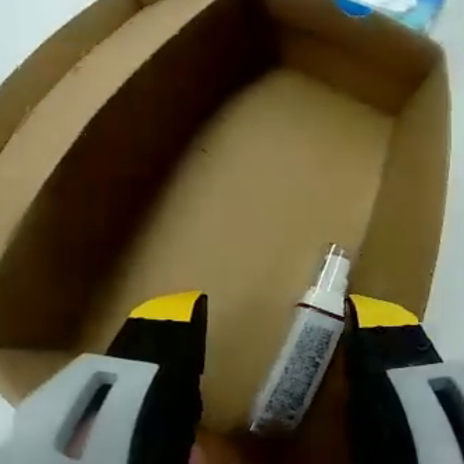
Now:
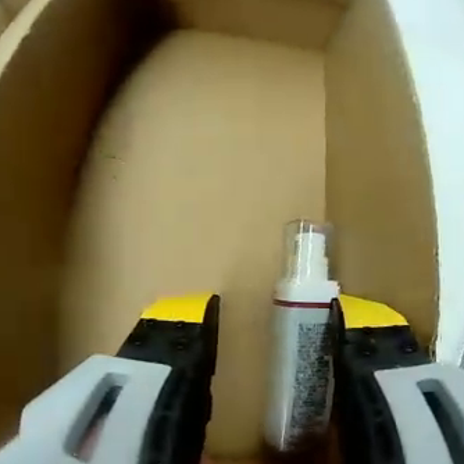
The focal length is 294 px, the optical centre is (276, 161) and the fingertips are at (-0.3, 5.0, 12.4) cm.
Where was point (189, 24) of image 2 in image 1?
[294, 65]
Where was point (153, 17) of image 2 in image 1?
[263, 51]
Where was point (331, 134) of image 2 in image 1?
[386, 185]
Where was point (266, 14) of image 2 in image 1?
[354, 74]
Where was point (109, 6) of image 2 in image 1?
[233, 33]
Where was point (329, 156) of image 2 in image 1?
[376, 204]
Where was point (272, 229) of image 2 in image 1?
[318, 250]
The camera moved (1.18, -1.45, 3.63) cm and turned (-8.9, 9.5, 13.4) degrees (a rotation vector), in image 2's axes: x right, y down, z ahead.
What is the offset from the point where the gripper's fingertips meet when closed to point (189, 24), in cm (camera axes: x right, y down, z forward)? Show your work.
In image 1: (294, 65)
Lens distortion: too large to triangulate
Depth by eye ≈ 19.3 cm
Right of the camera ≈ -6.4 cm
Down from the camera ≈ -10.2 cm
From the fingertips = (right, down, depth) - fingertips = (-6.4, -10.2, 19.3) - (-0.3, 5.0, 12.4) = (-6.1, -15.2, 6.9) cm
Would closing now pinch that exact spot? no
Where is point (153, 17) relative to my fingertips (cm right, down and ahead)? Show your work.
In image 1: (263, 51)
Lens distortion: too large to triangulate
Depth by eye ≈ 18.3 cm
Right of the camera ≈ -9.0 cm
Down from the camera ≈ -10.6 cm
From the fingertips = (right, down, depth) - fingertips = (-9.0, -10.6, 18.3) - (-0.3, 5.0, 12.4) = (-8.7, -15.6, 5.9) cm
Would closing now pinch that exact spot? no
